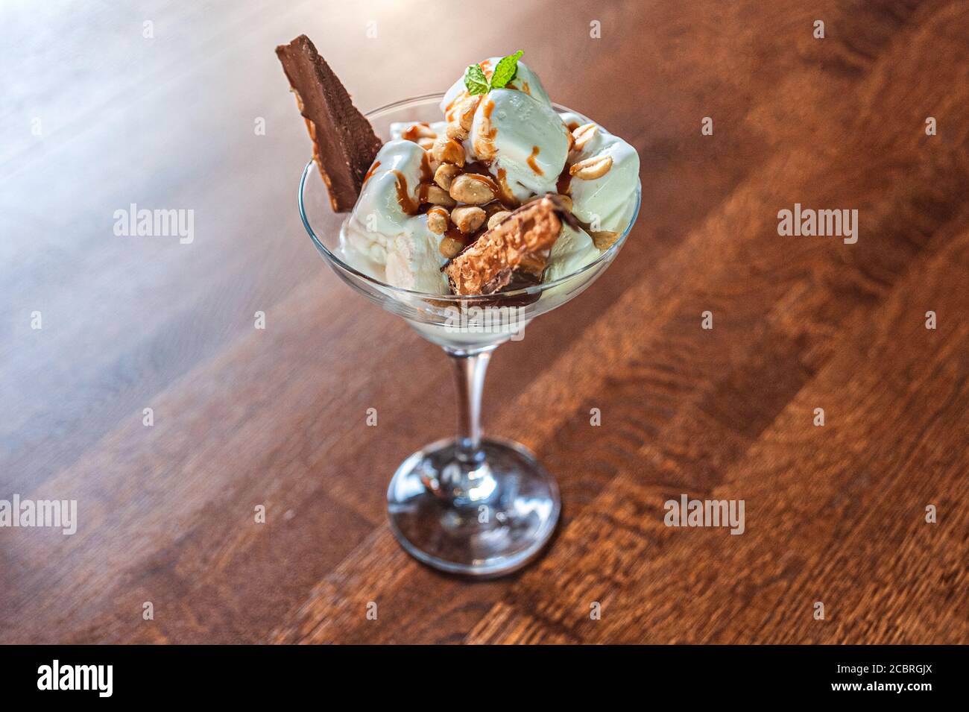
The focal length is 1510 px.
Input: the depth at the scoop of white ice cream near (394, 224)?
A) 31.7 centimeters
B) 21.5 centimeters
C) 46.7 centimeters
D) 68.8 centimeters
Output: C)
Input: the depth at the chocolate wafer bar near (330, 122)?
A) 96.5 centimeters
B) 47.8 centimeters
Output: B)
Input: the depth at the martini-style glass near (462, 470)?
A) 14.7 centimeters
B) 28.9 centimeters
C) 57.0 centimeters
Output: C)
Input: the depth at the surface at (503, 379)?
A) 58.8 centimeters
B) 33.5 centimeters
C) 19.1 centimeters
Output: A)
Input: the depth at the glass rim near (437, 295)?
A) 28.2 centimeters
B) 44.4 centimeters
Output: B)
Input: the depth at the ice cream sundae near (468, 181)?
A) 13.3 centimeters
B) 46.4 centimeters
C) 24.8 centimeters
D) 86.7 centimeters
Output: B)
